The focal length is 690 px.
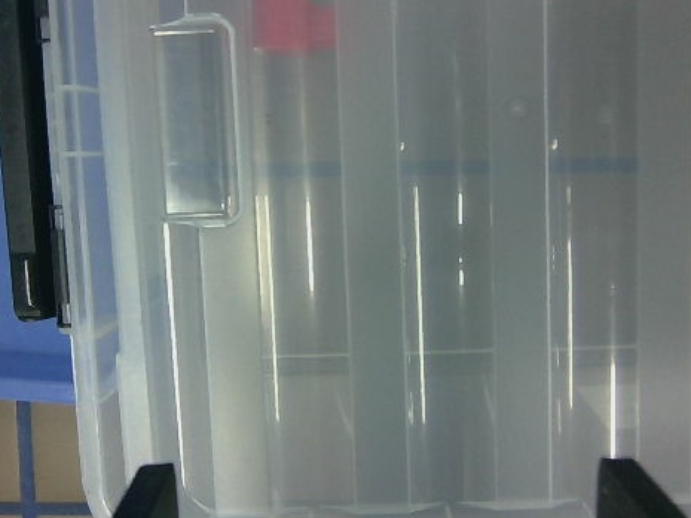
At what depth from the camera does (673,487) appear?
280 mm

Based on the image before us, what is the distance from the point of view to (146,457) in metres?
0.299

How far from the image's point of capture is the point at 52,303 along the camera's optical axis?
0.312m

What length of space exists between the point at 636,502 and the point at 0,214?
0.436 metres

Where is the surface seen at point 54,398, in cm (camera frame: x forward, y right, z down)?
(45.0, -19.0, 9.1)

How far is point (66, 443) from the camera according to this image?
1.573 ft

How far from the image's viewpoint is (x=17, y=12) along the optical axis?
295 mm

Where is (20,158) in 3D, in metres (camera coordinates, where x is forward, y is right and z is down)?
(0.305, -0.146, -0.045)

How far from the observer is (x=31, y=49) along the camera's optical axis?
0.300 meters

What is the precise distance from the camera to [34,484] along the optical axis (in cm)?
48.5

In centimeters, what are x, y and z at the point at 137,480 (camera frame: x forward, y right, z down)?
(13.8, -4.1, 4.4)

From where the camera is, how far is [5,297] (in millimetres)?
462

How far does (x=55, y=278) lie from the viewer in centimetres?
29.7
